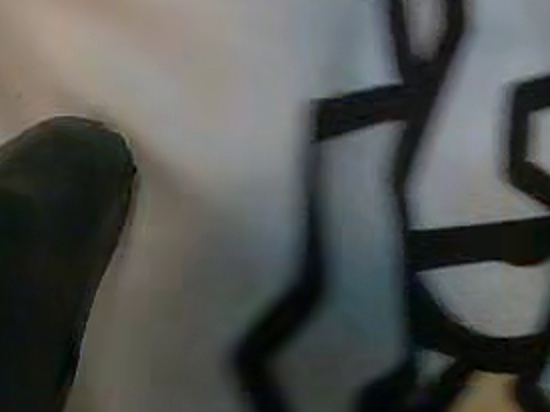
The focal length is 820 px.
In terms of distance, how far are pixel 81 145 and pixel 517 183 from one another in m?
0.066

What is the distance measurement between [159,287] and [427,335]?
4.1 centimetres

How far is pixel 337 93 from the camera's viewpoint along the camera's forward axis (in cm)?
11.1

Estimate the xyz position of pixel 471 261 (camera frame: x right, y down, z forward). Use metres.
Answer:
(0.030, 0.008, 0.123)

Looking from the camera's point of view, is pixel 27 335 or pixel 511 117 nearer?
pixel 27 335

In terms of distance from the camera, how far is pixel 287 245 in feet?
0.360

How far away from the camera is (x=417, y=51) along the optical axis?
0.119 metres

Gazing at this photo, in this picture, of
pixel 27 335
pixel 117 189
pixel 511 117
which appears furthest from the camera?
pixel 511 117

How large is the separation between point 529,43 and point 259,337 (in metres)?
0.060

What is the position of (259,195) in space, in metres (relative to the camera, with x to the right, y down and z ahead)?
(-0.002, -0.002, 0.107)

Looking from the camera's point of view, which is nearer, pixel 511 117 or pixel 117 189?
pixel 117 189

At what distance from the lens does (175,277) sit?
0.106 metres

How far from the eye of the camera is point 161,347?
107mm

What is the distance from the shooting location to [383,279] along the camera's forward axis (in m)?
0.117

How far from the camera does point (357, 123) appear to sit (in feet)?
0.372

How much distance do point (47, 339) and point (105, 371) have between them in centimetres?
3.0

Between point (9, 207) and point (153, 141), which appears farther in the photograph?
point (153, 141)

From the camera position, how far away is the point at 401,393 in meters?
0.121

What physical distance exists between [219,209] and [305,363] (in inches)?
0.96

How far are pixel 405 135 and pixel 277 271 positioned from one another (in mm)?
28

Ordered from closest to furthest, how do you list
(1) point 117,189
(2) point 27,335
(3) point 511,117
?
1. (2) point 27,335
2. (1) point 117,189
3. (3) point 511,117

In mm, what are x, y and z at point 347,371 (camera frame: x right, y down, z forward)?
(10, 23, 116)

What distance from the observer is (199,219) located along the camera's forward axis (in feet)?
0.348
